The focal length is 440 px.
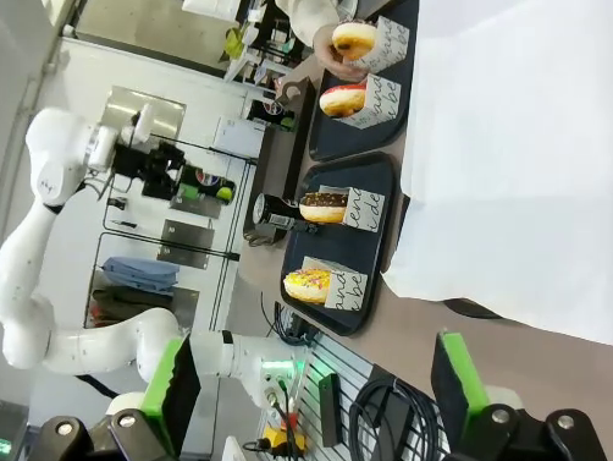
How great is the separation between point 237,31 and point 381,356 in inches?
129.03

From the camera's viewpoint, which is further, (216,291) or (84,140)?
(216,291)

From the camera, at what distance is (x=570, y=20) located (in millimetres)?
312

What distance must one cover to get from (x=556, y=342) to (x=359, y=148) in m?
0.466

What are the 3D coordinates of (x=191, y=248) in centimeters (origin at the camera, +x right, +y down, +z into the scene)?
(-112.8, 18.2, 422.8)

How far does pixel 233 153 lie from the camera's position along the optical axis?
4.187 m

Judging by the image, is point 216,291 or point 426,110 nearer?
point 426,110

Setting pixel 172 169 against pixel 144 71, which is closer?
pixel 172 169

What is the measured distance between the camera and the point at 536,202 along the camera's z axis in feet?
1.148

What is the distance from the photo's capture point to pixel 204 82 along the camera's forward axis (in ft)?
13.323

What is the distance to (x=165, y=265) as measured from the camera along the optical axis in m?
4.076

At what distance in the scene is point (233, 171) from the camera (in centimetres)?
427.6

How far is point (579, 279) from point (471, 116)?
207 mm

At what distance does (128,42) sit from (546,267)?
174.03 inches

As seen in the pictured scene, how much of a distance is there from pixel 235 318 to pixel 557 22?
415.5 centimetres

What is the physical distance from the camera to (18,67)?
2999mm

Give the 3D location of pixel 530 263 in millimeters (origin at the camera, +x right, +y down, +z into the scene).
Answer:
(190, 29, 342)

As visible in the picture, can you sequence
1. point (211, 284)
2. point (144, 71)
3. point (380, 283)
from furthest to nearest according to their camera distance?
point (211, 284), point (144, 71), point (380, 283)

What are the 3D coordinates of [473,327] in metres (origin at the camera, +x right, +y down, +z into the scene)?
(0.161, 0.094, 0.401)

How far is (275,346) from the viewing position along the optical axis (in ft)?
3.580

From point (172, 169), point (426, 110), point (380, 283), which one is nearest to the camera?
point (426, 110)

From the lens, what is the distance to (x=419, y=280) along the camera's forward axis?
446 millimetres

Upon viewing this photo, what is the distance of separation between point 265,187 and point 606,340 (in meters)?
0.979
